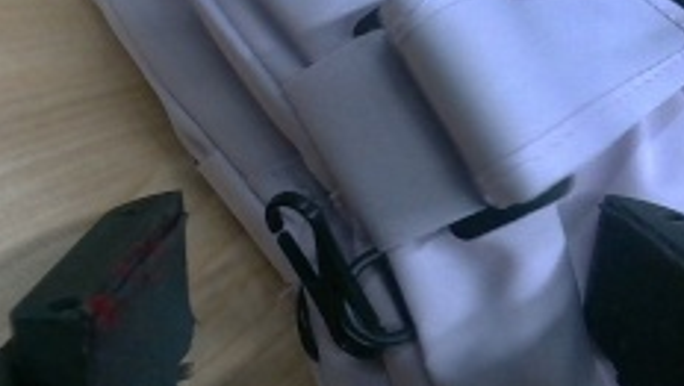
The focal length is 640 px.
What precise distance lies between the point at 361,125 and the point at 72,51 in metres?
0.069

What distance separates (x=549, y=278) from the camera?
0.091 meters

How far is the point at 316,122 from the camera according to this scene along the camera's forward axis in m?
0.087

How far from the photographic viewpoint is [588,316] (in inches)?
3.75

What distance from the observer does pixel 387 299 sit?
0.088 m

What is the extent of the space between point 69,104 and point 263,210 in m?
0.048

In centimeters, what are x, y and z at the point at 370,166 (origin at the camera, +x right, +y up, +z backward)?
(0.4, 0.3, -8.6)

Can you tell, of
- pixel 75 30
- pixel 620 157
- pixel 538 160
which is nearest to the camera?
pixel 538 160

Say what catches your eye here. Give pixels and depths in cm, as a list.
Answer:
- black clip (331, 287): 8.7 cm

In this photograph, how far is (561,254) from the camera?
0.094 m

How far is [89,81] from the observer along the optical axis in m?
0.123

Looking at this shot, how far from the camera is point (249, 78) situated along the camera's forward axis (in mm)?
95

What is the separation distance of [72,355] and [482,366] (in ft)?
0.172

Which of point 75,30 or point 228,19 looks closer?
point 228,19

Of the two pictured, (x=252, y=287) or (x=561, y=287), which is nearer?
(x=561, y=287)

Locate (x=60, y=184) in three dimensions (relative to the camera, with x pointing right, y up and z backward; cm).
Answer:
(-5.0, 0.2, -11.3)

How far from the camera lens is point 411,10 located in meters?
0.081
